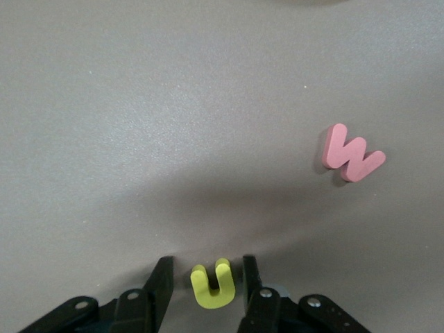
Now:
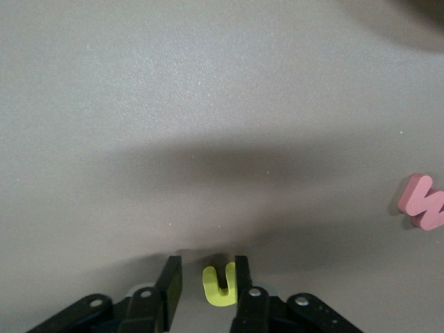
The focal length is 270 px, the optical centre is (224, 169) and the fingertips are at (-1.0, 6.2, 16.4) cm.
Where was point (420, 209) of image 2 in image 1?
[342, 159]
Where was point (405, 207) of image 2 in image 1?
[327, 160]
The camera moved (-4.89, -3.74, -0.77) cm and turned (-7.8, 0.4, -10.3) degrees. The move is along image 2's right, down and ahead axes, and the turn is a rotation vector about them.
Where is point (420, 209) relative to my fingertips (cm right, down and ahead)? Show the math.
Same point in image 1: (342, 159)
Lens distortion: small
Without the rotation = (342, 159) rotated by (7.8, -0.4, 10.3) degrees = (344, 143)
Disparity in x = 344 − 420 = -76 px
Pixels from centre = 344 − 224 = 120 px
Depth = (focal length × move right − pixels from centre × move ahead) / disparity = (270 × (-4.89) − 120 × (-0.77)) / (-76) = (-1320.3 − (-92.4)) / (-76) = -1227.9 / (-76) = 16.2 cm
Right of the camera = (x − centre x) × depth / focal length = (420 − 224) × 16.2 / 270 = 11.8 cm
Down from the camera = (y − centre y) × depth / focal length = (209 − 169) × 16.2 / 270 = 2.4 cm
Offset = (right, down, depth) − fingertips = (11.8, 2.4, 16.2) − (-1.0, 6.2, 16.4) = (12.8, -3.8, -0.2) cm
Is that point where the fingertips would close? no
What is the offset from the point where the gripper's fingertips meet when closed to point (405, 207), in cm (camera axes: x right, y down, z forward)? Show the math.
Same point in image 1: (327, 160)
Lens distortion: small
Without the rotation = (327, 160) rotated by (7.8, -0.4, 10.3) degrees = (329, 142)
Disparity in x = 329 − 405 = -76 px
Pixels from centre = 329 − 224 = 105 px
Depth = (focal length × move right − pixels from centre × move ahead) / disparity = (270 × (-4.89) − 105 × (-0.77)) / (-76) = (-1320.3 − (-80.85)) / (-76) = -1239.45 / (-76) = 16.3 cm
Right of the camera ≈ 11.1 cm
Down from the camera ≈ 2.3 cm
Offset = (right, down, depth) − fingertips = (11.1, 2.3, 16.3) − (-1.0, 6.2, 16.4) = (12.1, -3.9, -0.1) cm
Is that point where the fingertips would close? no
